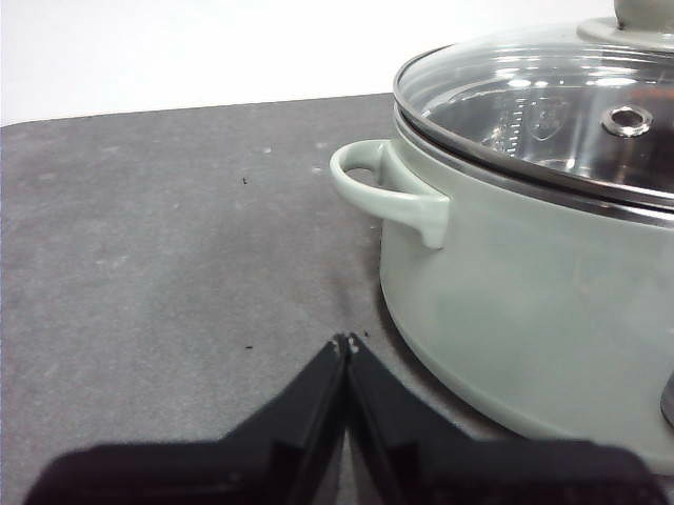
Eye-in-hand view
Input: Can you tell how far the point at (618,429) is from the camera? Use m. Answer in a sentence.
Output: The depth is 0.198 meters.
Input: Report the depth value at the point at (513,92). Use m. Tell me briefly.
Output: 0.311 meters, roughly.
Input: Depth-wise, which is further back, the point at (486,455) or the point at (637,33)? Answer in a sentence.
Output: My answer is the point at (637,33).
